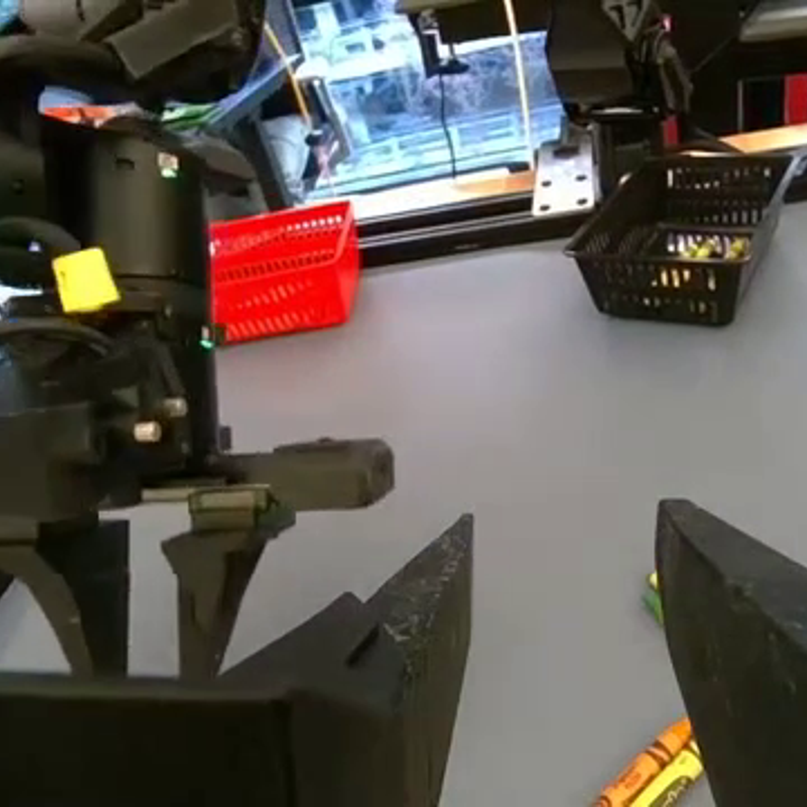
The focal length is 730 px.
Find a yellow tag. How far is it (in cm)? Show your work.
Location: (88, 292)
Edge pixels: (78, 254), (94, 310)
Size in pixels = sqrt((94 - 78)^2 + (310 - 254)^2) = 58 px
Real size ≈ 1.7 cm
Distance from the camera = focal length * real size / size in pixels = 730 * 1.7 / 58 = 21.4 cm
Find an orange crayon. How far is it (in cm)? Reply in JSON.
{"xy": [637, 774], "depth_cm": 23.5}
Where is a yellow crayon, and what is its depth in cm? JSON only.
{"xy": [682, 772], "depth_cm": 23.3}
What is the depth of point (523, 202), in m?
0.625
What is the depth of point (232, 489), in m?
0.237
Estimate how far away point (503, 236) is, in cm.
59.5
